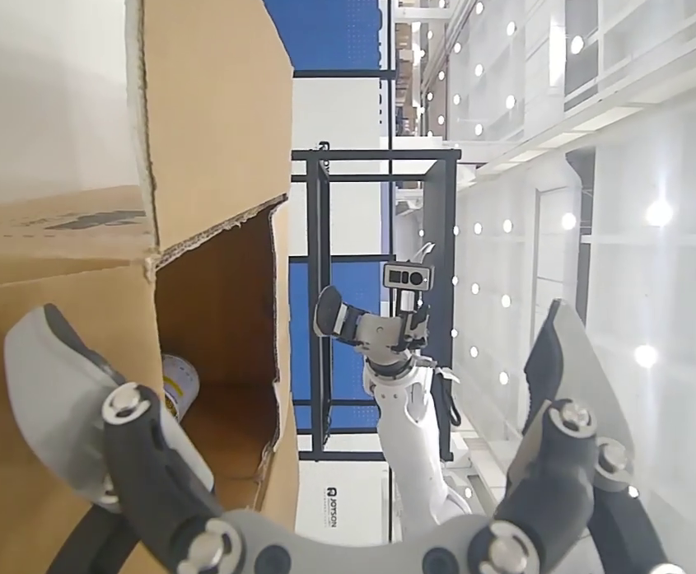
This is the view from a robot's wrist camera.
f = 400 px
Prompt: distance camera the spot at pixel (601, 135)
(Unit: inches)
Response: 181 inches

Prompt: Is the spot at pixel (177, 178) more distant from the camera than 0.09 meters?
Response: Yes

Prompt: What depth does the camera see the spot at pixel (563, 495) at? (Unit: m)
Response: 0.06 meters

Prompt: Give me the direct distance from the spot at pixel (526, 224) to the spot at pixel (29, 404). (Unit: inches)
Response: 236 inches

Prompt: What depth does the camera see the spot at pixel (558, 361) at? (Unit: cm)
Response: 10 centimeters

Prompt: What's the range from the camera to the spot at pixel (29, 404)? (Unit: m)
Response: 0.08 meters

